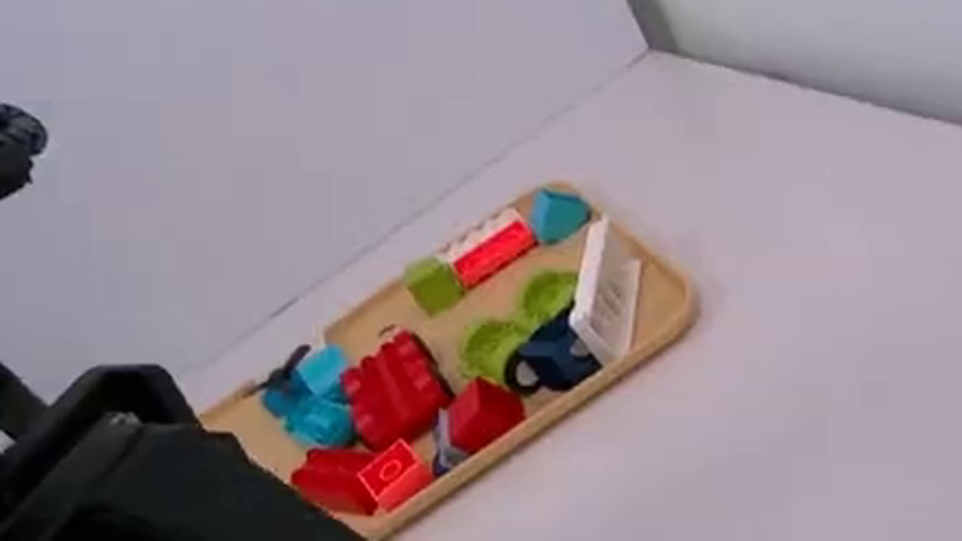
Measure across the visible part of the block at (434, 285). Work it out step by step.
Actual size ≈ 4.0 cm
Endpoints: (421, 259), (446, 308)
Apparent size = √((446 - 421)² + (308 - 259)²) = 55 px
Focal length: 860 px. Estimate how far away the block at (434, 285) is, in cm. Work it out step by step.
Depth = focal length × actual size / apparent size = 860 × 4.0 / 55 = 62.5 cm
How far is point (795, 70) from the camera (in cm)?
67.5
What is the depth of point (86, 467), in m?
0.127
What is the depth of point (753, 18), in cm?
68.3
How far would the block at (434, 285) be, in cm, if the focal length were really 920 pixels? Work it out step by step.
Depth = focal length × actual size / apparent size = 920 × 4.0 / 55 = 66.9 cm
